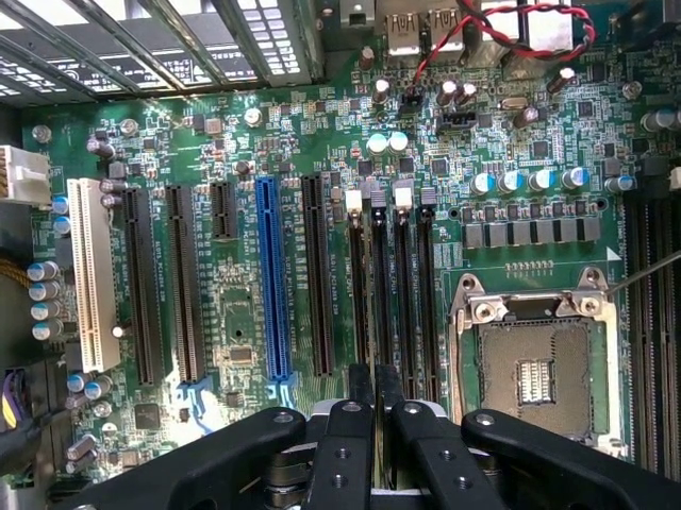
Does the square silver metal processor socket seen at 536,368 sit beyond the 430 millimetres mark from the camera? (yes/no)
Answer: no
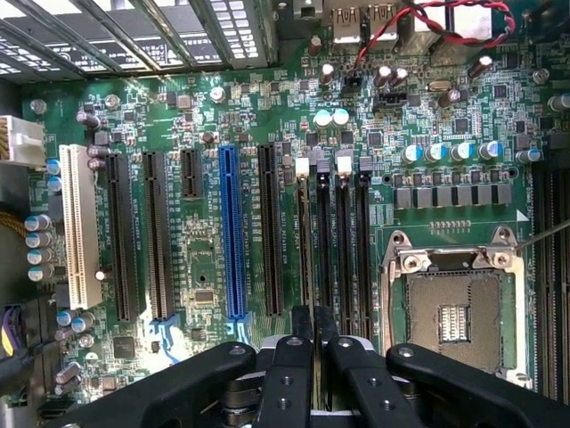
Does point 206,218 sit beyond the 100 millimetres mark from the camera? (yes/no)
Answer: yes
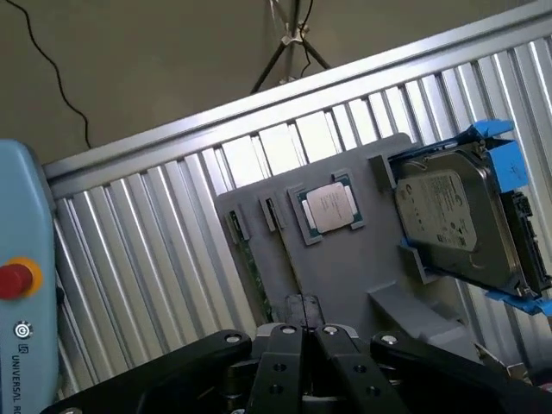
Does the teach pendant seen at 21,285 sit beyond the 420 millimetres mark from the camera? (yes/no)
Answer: no
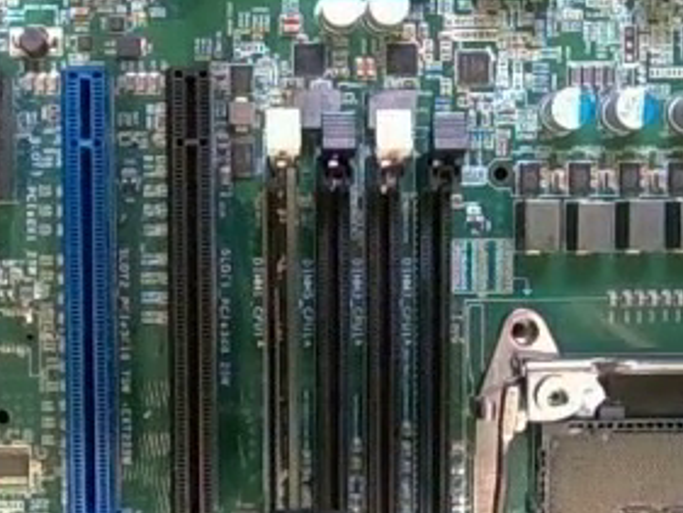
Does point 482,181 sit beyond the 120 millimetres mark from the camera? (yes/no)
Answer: yes
